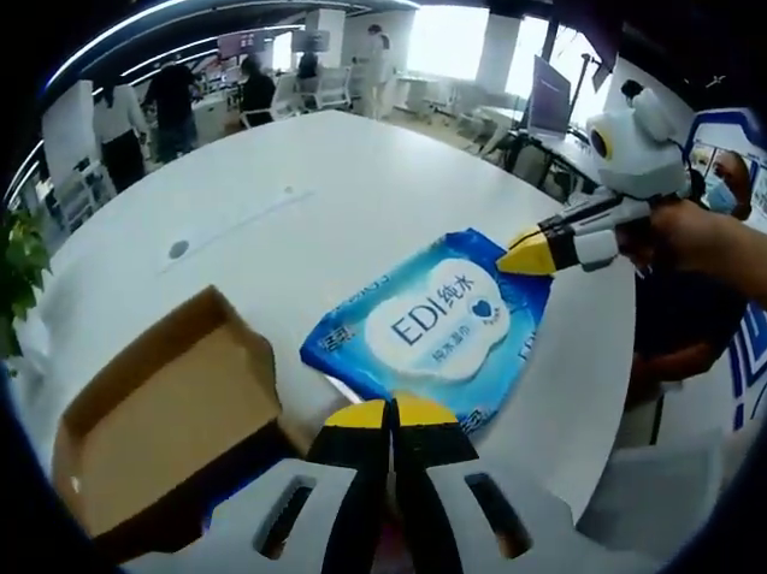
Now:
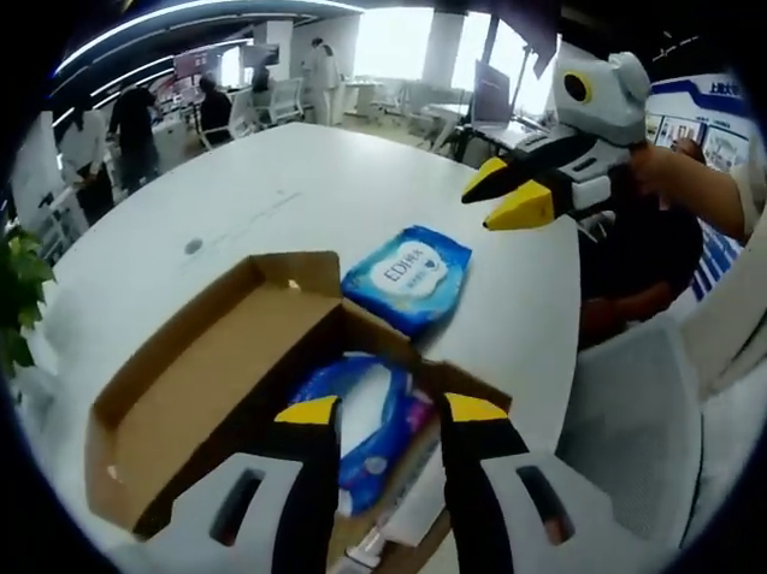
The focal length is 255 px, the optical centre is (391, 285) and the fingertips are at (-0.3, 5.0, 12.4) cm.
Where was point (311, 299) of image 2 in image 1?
[256, 388]
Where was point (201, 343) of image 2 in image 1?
[154, 383]
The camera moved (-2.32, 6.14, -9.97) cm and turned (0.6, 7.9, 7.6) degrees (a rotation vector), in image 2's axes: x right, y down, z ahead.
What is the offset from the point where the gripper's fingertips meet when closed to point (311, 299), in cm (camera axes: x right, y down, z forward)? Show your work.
In image 1: (256, 388)
Lens distortion: too large to triangulate
Depth ≈ 21.5 cm
Right of the camera ≈ -7.1 cm
Down from the camera ≈ 1.2 cm
Offset = (right, down, depth) - fingertips = (-7.1, 1.2, 21.5) - (-0.3, 5.0, 12.4) = (-6.8, -3.8, 9.1) cm
Would closing now pinch that exact spot? no
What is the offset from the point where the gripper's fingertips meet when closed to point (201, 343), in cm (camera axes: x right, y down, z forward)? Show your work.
In image 1: (154, 383)
Lens distortion: too large to triangulate
Depth ≈ 21.1 cm
Right of the camera ≈ -20.3 cm
Down from the camera ≈ 6.2 cm
Offset = (right, down, depth) - fingertips = (-20.3, 6.2, 21.1) - (-0.3, 5.0, 12.4) = (-20.0, 1.2, 8.7) cm
Would closing now pinch that exact spot? no
